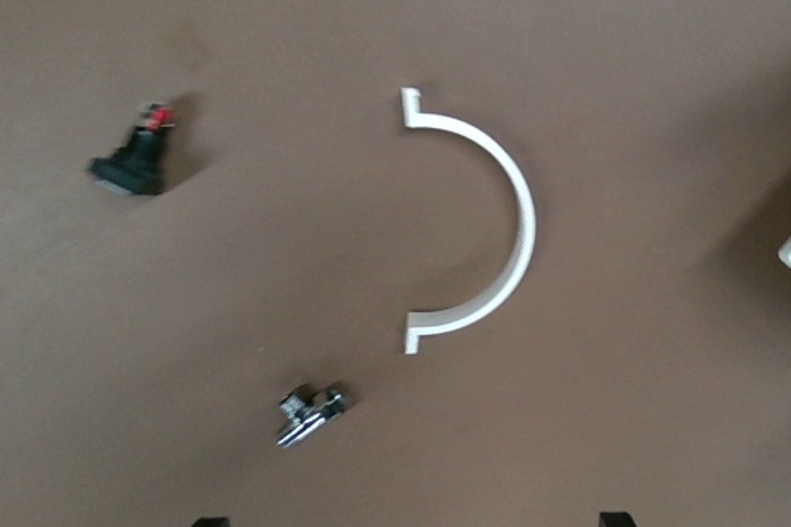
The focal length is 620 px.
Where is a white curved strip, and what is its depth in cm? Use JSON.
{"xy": [423, 322], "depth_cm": 47.4}
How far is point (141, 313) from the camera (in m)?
0.470
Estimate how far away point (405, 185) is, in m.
0.451
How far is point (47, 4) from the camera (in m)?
0.395
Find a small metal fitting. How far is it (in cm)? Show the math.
Pixel: (305, 407)
Opposite edges: (294, 391), (318, 428)
Size in the image = √((318 - 294)² + (428 - 391)²) = 44 px
Actual size ≈ 3.5 cm
Distance from the camera = focal length × actual size / size in the image = 620 × 3.5 / 44 = 49.3 cm
